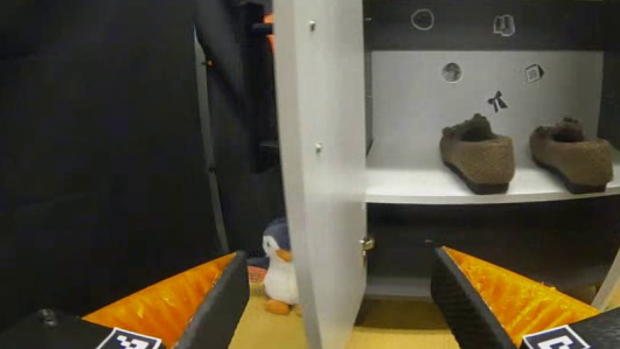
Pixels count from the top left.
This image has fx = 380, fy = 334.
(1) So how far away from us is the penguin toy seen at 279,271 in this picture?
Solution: 798 millimetres
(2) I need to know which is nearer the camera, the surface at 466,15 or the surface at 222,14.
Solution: the surface at 466,15
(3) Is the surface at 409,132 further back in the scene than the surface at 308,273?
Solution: yes
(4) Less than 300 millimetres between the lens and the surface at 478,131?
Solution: no
